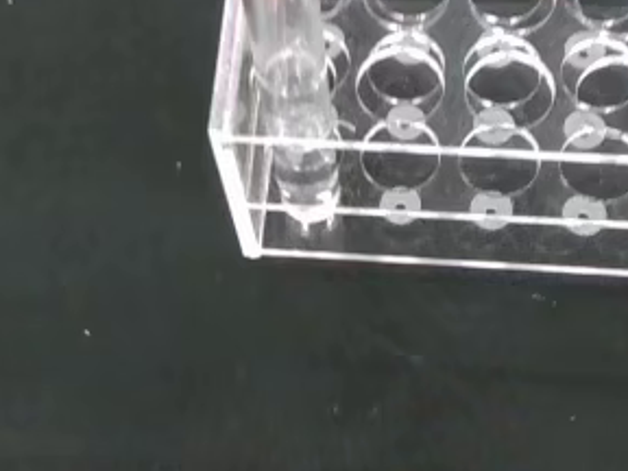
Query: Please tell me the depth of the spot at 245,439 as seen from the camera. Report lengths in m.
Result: 0.336 metres.
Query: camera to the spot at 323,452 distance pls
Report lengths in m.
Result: 0.334 metres.
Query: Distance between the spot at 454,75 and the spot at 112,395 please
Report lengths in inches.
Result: 4.7 inches.
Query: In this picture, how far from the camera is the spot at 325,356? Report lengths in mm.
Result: 344 millimetres.
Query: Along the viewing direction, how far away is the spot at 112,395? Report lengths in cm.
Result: 34.2 centimetres.
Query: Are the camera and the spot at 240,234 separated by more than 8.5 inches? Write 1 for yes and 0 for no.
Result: 1
